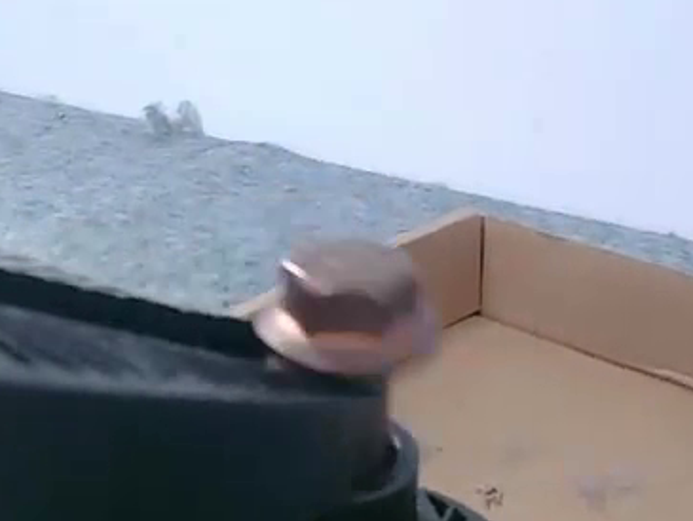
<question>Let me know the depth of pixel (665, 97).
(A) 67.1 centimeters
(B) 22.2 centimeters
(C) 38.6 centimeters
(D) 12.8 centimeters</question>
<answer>(C)</answer>
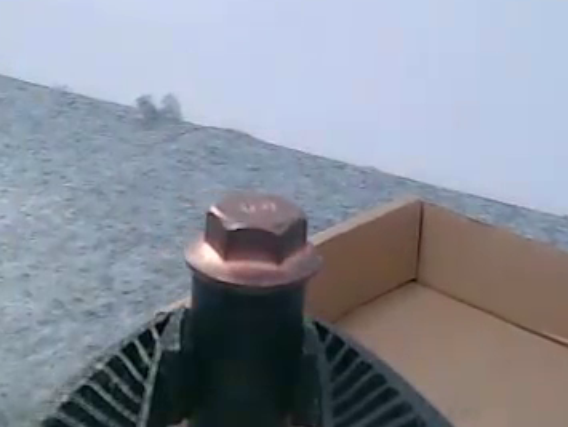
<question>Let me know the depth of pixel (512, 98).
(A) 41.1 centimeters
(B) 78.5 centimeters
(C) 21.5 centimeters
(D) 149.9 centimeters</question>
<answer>(A)</answer>
